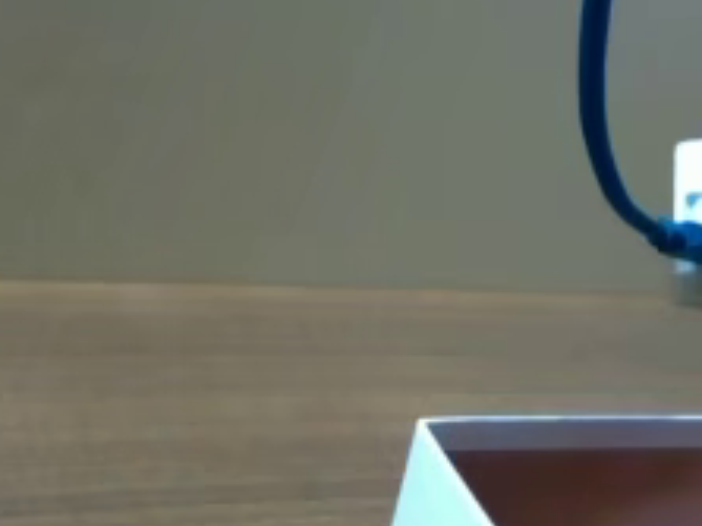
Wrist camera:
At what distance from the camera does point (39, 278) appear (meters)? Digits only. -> 0.59
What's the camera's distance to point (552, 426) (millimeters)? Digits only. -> 343
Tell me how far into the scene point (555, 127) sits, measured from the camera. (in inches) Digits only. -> 26
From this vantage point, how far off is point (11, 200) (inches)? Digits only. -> 22
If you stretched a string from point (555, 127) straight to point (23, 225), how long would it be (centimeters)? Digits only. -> 33
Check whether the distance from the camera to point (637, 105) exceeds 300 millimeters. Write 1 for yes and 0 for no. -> 1
